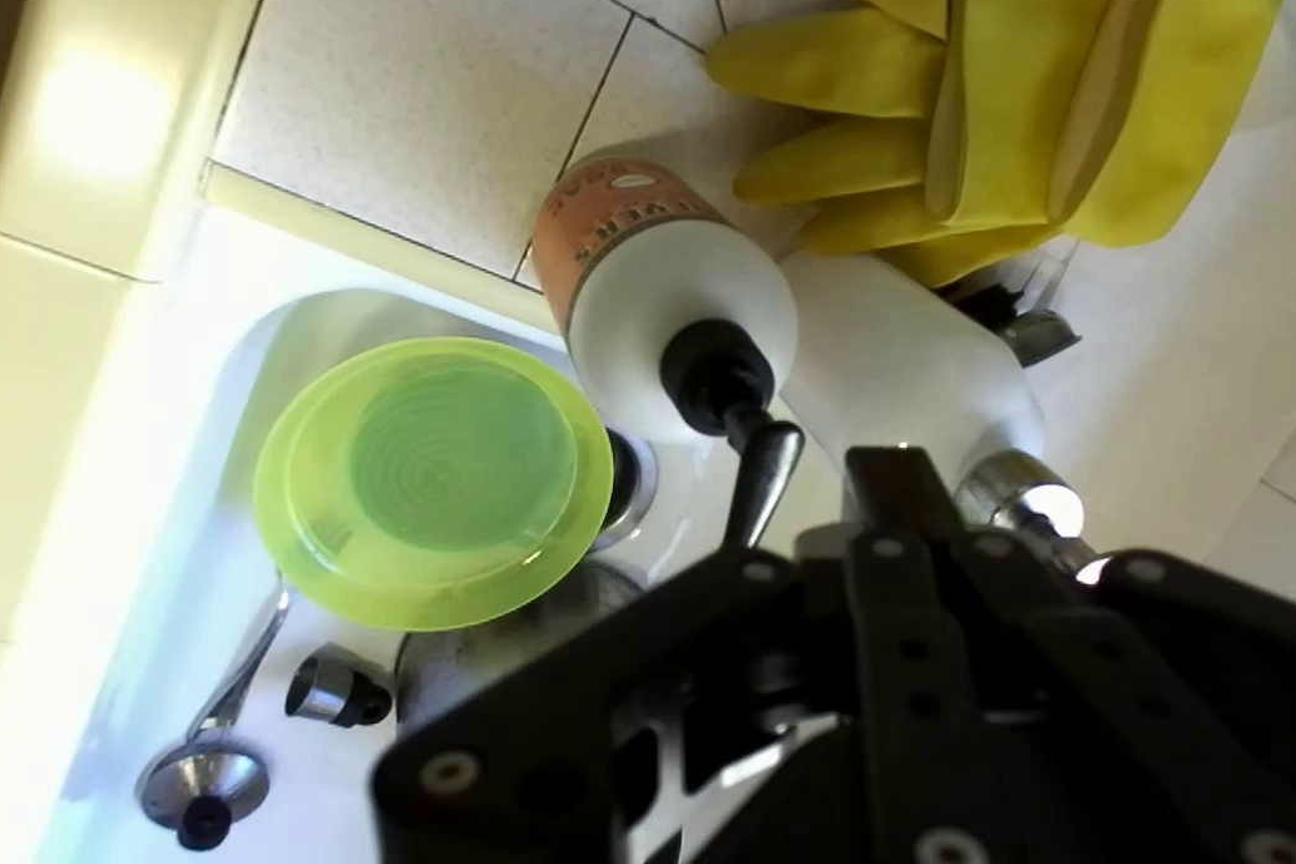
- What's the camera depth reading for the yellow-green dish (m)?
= 0.517
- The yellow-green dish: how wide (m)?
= 0.186
